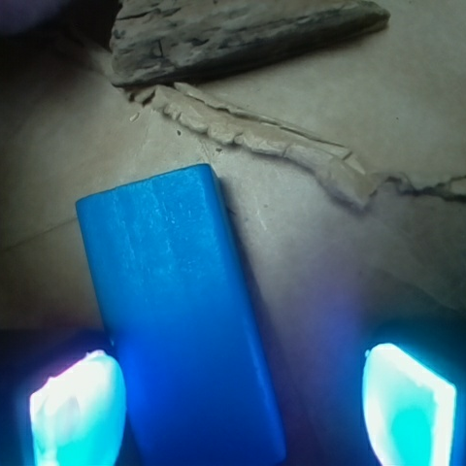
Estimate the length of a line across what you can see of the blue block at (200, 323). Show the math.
Physical size ≈ 3.3 cm
Endpoints: (115, 347), (252, 310)
Size in the image = √((252 - 115)² + (347 - 310)²) = 142 px
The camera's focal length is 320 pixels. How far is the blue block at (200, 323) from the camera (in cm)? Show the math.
Distance from the camera = focal length · physical size / size in the image = 320 · 3.3 / 142 = 7.4 cm
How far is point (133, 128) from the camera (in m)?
0.085
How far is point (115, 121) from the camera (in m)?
0.085
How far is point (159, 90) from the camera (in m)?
0.083
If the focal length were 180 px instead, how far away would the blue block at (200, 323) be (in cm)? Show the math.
Distance from the camera = focal length · physical size / size in the image = 180 · 3.3 / 142 = 4.2 cm
